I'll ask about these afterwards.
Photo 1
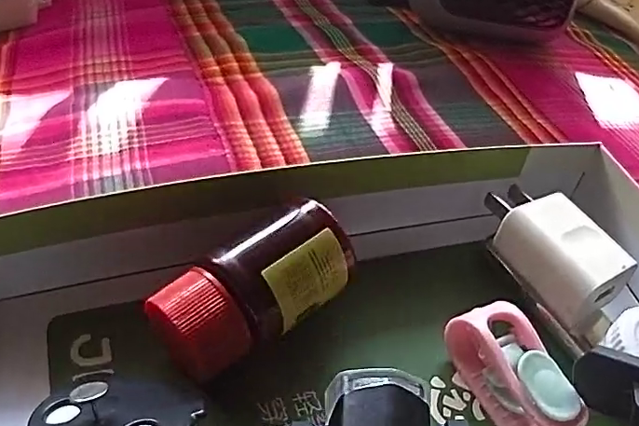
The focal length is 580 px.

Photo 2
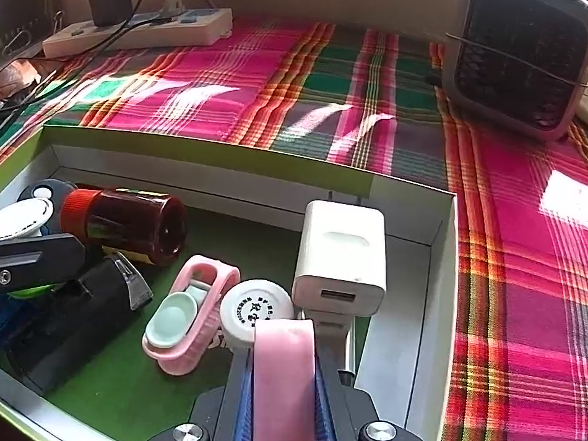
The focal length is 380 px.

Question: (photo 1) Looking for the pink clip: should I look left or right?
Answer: Right.

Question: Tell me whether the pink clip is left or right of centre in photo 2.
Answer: Left.

